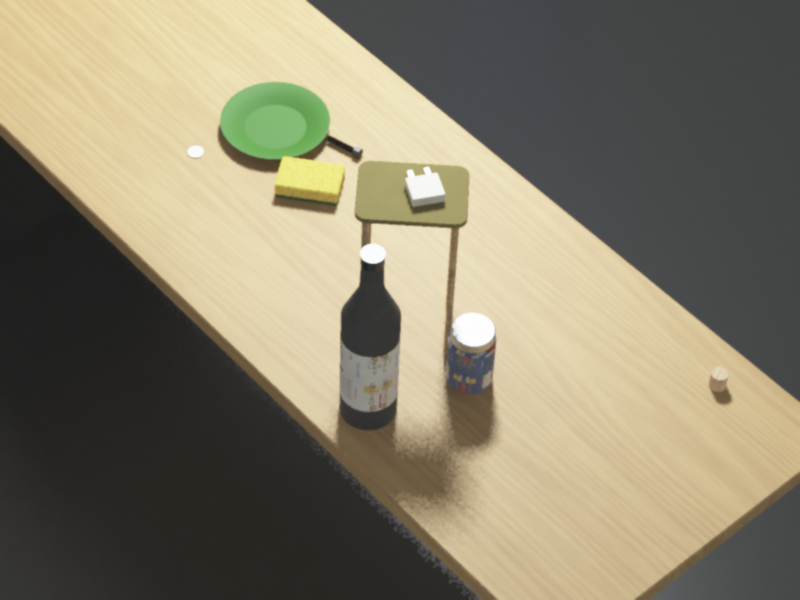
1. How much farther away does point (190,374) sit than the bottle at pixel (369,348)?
~0.97 m
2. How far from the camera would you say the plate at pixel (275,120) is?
~3.12 m
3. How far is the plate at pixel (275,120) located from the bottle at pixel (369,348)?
~0.60 m
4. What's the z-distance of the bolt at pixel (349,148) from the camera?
~3.08 m
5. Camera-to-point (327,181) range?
~3.01 m
